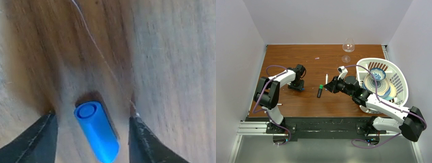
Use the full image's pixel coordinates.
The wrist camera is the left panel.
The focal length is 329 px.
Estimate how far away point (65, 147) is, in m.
0.161
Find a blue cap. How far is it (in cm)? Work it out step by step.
Pixel: (97, 132)
Edge pixels: (85, 138), (111, 125)
Span in the image = sqrt((111 - 85)^2 + (138 - 125)^2) = 29 px
Real span: about 1.3 cm
Distance = focal length * real span / span in the image = 329 * 1.3 / 29 = 14.7 cm
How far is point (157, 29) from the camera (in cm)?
12.6
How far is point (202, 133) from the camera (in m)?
0.164
